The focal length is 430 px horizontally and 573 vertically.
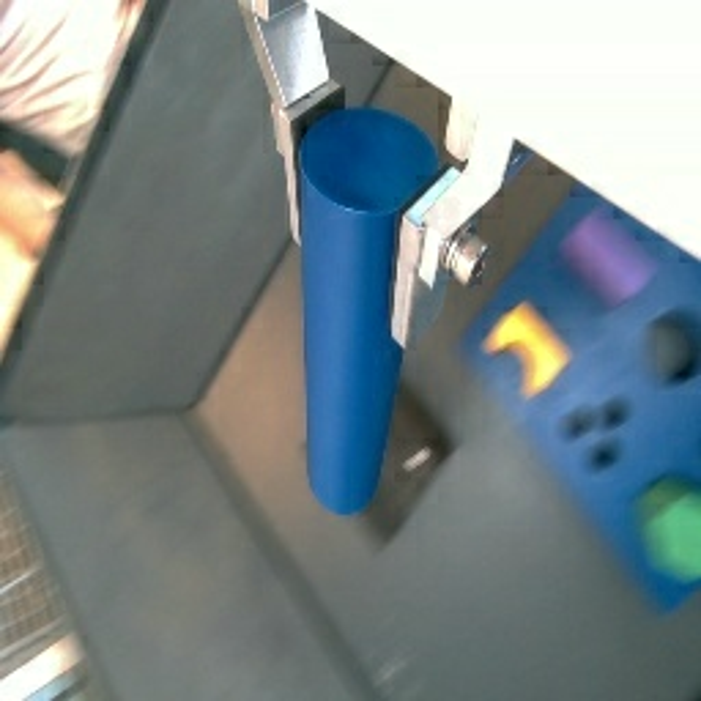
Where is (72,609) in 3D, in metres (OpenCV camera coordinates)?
(-0.296, 0.213, 0.464)

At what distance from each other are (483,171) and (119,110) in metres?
0.471

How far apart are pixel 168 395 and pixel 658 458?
1.762 feet

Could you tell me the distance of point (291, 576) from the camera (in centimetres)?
51.5

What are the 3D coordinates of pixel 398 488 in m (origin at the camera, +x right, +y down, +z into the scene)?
(0.060, 0.113, 0.463)

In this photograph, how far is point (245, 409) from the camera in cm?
55.1

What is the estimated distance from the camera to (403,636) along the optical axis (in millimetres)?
466

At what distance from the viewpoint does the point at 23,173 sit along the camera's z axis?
81.7cm

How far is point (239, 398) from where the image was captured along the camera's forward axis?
1.823 ft

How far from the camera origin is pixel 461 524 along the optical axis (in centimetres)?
44.3

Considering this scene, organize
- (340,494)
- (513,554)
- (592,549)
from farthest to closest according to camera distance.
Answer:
(513,554), (592,549), (340,494)

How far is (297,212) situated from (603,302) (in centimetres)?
31.1

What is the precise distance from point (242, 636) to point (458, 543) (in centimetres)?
25.3

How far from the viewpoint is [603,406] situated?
0.375m

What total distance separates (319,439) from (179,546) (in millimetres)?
391

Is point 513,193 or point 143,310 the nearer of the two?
point 513,193

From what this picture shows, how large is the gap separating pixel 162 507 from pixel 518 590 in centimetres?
41.1

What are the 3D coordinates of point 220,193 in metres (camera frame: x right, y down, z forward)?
(-0.140, -0.135, 0.489)

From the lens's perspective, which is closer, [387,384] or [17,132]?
[387,384]

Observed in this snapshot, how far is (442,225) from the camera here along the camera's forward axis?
108mm

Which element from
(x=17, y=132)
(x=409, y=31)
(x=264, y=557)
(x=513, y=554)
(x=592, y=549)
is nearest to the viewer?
(x=409, y=31)

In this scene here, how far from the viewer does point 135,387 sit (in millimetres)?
556

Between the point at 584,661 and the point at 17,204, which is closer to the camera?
the point at 584,661
